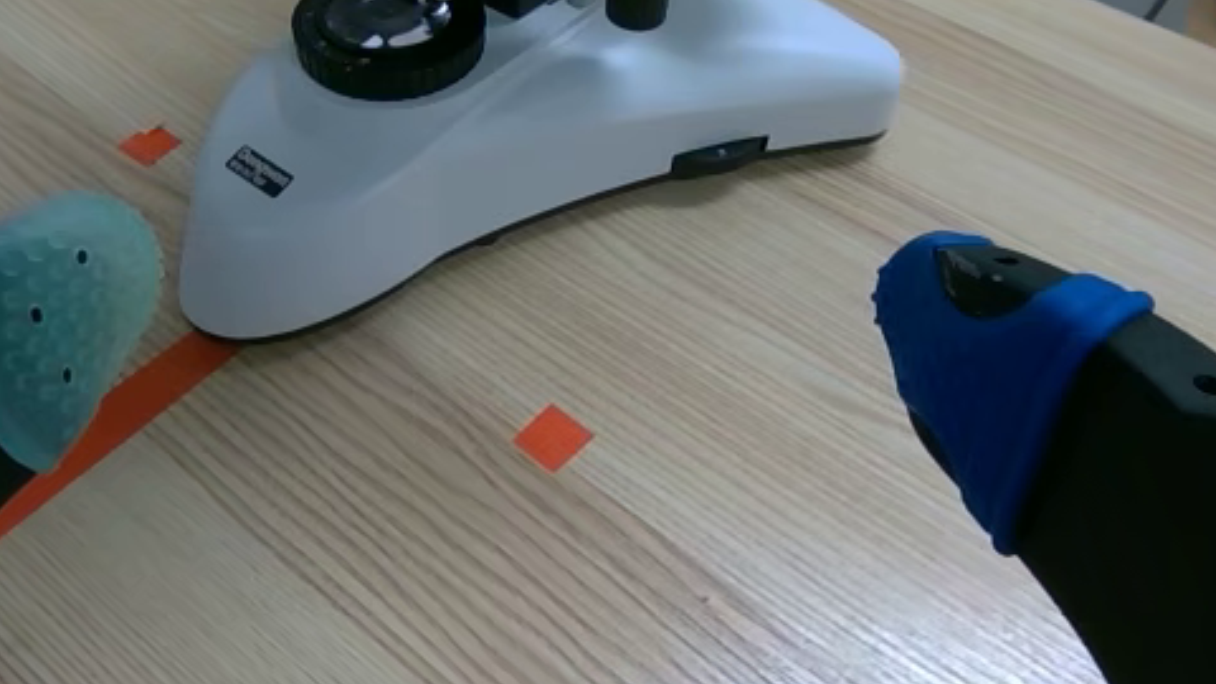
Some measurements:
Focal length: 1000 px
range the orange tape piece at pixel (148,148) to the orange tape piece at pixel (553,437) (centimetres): 21
